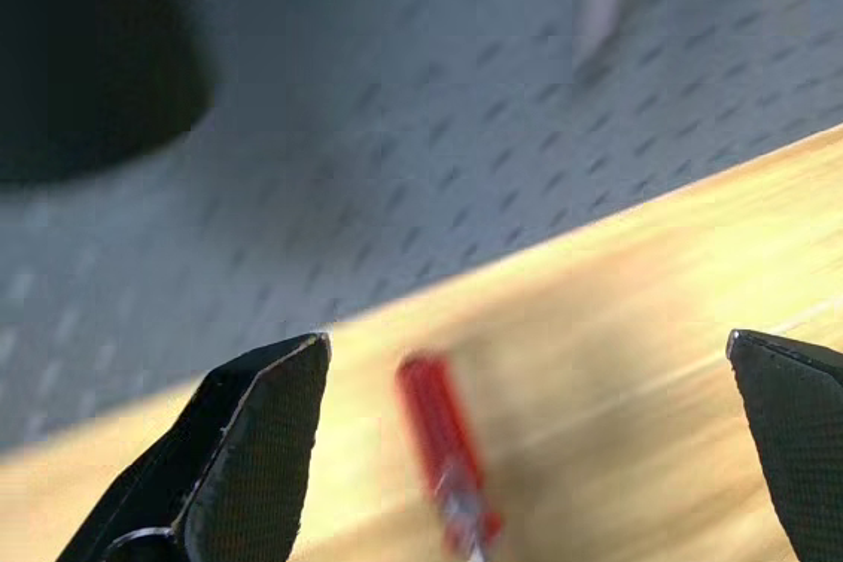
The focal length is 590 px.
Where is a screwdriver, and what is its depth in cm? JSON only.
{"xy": [441, 439], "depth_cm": 23.7}
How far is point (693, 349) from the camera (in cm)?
26.0
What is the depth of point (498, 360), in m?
0.274
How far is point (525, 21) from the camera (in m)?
0.209
